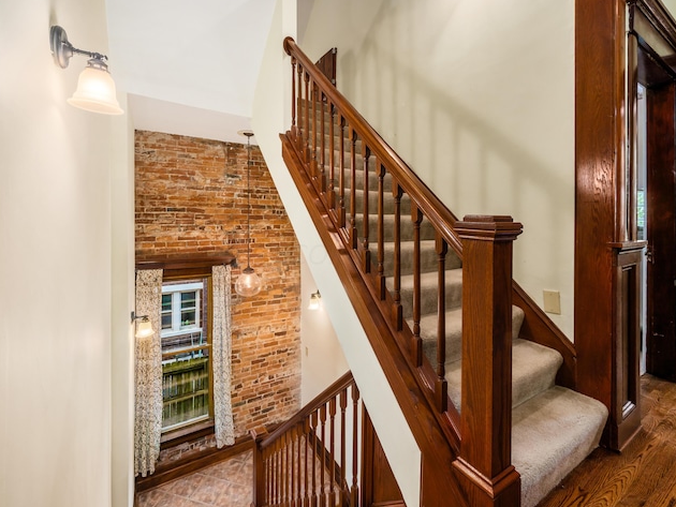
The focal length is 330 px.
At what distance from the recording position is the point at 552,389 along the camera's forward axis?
1712 mm

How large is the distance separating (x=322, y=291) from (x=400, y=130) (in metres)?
1.78

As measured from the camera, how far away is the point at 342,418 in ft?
7.51

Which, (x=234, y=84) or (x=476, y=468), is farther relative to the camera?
(x=234, y=84)

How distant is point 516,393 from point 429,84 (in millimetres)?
2282

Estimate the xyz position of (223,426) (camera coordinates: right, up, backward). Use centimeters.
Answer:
(-149, -226, -435)

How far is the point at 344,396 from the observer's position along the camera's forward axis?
7.48 ft

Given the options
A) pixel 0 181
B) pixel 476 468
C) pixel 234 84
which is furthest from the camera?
pixel 234 84

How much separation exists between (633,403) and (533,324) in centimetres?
55

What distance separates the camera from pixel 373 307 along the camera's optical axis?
5.06ft

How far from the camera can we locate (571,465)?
1346mm

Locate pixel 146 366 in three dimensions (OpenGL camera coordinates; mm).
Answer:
(-2223, -1310, -3881)

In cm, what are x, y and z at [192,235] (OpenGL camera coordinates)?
(-180, 22, -413)

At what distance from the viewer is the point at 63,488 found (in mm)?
1071

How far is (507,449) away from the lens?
1051mm

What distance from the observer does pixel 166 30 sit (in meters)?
2.45

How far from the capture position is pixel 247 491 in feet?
12.7

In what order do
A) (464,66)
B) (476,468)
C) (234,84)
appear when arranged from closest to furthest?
(476,468) → (464,66) → (234,84)

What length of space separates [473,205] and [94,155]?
2.24 metres

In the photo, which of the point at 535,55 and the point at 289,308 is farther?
the point at 289,308

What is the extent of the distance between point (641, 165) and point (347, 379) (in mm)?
2618

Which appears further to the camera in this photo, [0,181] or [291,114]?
[291,114]

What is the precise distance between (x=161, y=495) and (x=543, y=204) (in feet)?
15.8
